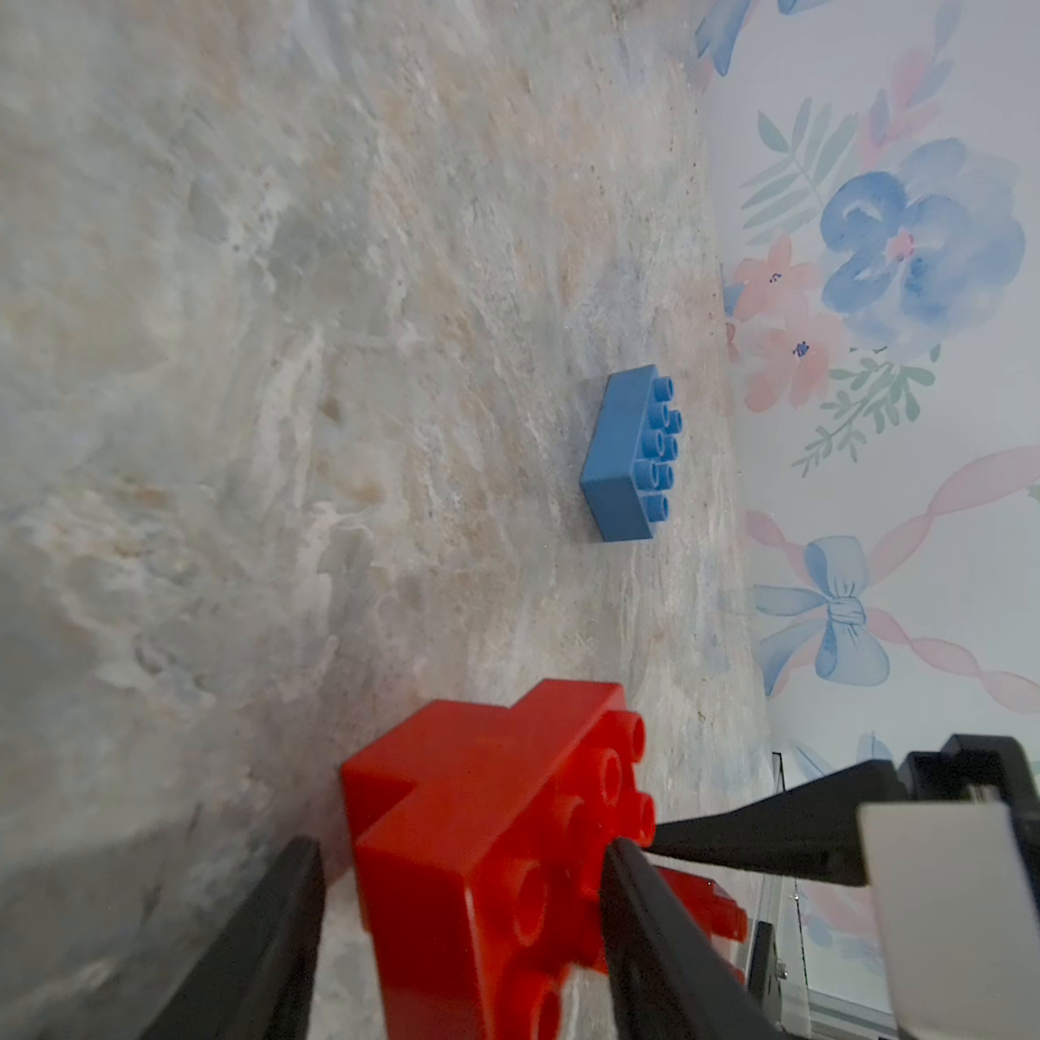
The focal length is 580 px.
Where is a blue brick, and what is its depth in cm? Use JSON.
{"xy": [627, 478], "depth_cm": 20.4}
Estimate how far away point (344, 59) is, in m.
0.123
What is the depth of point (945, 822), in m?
0.091
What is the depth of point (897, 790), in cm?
15.4
